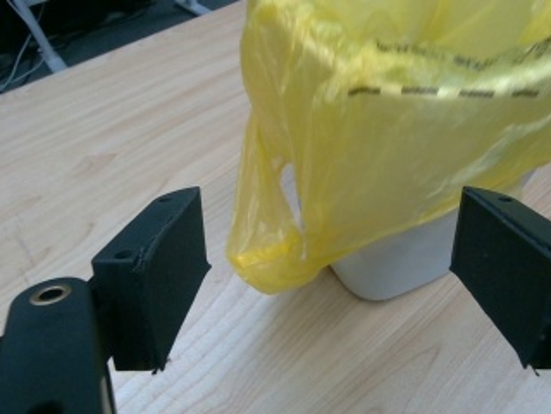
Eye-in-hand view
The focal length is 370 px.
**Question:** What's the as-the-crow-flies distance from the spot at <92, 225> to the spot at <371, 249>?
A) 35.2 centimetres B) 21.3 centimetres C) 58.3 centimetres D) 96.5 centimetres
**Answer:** B

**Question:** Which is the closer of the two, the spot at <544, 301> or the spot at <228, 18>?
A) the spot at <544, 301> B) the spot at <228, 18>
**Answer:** A

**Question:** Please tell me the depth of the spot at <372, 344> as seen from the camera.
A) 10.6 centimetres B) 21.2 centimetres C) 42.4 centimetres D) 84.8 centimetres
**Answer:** B

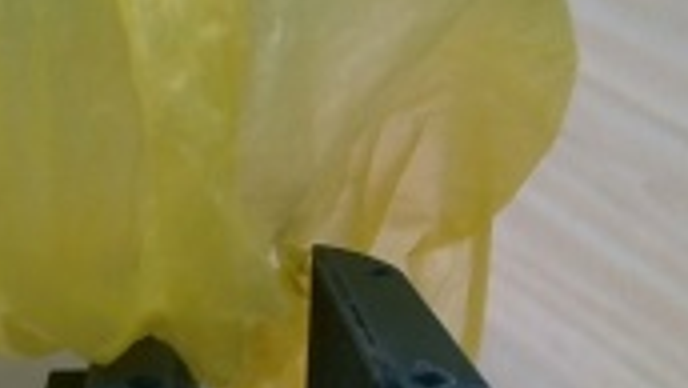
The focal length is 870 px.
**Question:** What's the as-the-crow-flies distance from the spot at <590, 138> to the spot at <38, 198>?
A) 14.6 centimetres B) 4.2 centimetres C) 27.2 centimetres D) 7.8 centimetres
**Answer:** C

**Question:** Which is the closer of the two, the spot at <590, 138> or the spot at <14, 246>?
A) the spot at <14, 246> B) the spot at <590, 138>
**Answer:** A

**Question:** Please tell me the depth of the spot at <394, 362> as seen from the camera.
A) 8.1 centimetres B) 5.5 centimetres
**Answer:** A

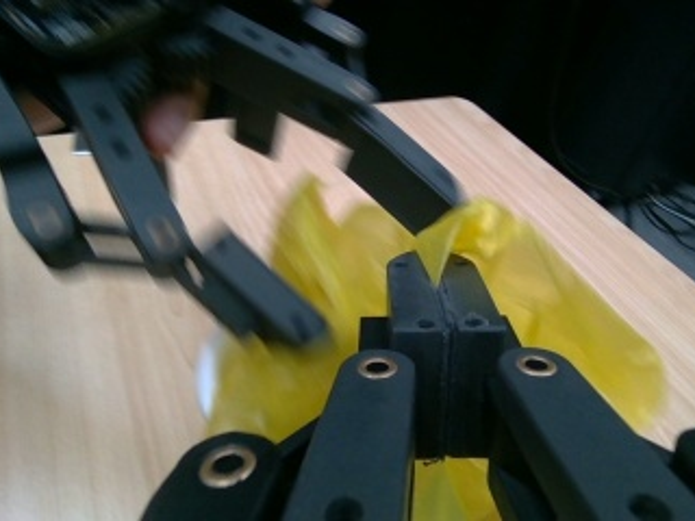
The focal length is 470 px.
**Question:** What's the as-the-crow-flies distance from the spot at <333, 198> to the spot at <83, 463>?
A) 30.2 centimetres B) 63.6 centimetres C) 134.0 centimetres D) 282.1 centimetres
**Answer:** A

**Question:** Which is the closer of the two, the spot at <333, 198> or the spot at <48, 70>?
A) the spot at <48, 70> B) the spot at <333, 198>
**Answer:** A

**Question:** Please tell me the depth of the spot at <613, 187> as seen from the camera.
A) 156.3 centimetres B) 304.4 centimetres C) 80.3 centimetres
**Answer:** A

